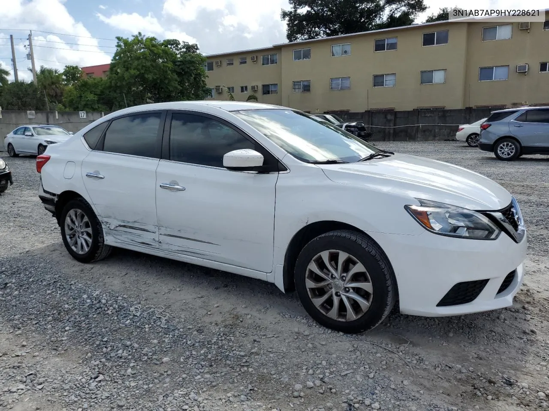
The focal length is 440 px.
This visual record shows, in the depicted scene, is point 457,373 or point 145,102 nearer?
point 457,373

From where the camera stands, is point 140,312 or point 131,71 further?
point 131,71

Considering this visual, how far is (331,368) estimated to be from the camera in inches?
108

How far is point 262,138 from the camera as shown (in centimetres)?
351

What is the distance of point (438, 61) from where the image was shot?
30281mm

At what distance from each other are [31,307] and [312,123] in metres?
3.02

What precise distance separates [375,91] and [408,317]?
104 ft

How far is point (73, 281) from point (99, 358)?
1582 millimetres

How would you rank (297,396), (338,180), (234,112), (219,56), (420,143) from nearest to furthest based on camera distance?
(297,396)
(338,180)
(234,112)
(420,143)
(219,56)

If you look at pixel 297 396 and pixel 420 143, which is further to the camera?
pixel 420 143

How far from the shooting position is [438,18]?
40.2 meters

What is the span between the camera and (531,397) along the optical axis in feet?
8.02

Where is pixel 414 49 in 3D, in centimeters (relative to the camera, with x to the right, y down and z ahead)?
(993, -1115, 3098)

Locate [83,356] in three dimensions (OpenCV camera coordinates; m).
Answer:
(-1.30, 1.03, 2.97)

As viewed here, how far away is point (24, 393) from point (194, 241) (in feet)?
5.42

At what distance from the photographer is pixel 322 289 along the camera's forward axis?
3197 mm

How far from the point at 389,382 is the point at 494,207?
136cm

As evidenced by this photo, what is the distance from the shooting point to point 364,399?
246 cm

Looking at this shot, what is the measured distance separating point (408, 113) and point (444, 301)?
81.6ft

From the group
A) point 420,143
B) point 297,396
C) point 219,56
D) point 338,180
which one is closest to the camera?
point 297,396

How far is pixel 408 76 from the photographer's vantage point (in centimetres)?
3156

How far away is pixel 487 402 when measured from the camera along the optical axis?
7.93ft

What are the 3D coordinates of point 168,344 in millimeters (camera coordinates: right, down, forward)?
(-751, 989, 3098)
